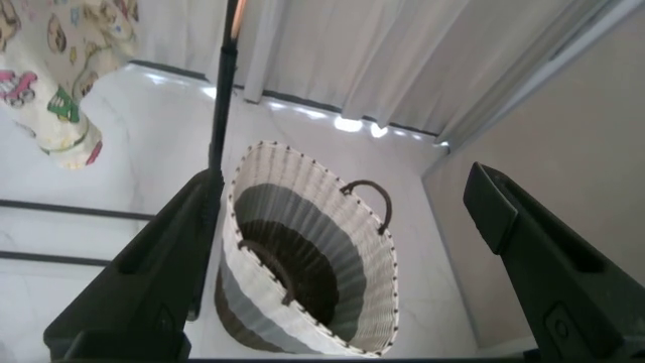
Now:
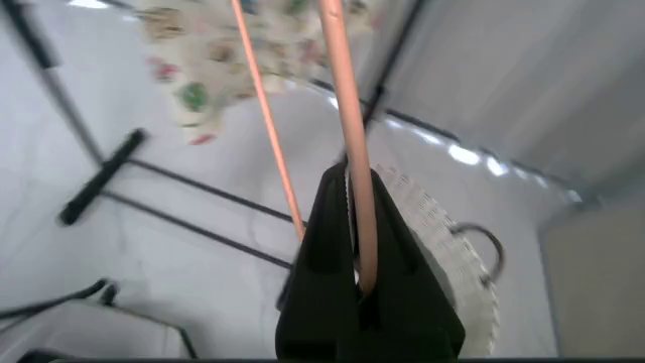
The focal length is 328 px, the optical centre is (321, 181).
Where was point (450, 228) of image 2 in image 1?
[341, 188]
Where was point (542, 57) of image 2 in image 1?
[393, 22]
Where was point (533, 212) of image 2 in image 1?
[415, 164]
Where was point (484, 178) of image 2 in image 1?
[368, 143]
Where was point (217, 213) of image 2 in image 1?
[90, 235]
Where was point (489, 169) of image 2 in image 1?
[371, 134]
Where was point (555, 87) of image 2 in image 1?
[409, 48]
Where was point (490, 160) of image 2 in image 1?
[372, 126]
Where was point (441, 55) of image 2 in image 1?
[306, 30]
